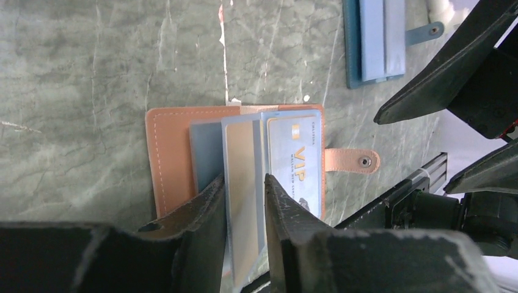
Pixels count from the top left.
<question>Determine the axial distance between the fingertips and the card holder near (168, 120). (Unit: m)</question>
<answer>roughly 0.014 meters</answer>
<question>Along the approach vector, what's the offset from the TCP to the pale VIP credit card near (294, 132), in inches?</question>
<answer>roughly 2.1 inches</answer>
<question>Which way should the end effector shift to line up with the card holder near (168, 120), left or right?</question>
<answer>left</answer>
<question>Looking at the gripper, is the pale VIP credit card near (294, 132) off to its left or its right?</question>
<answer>right</answer>
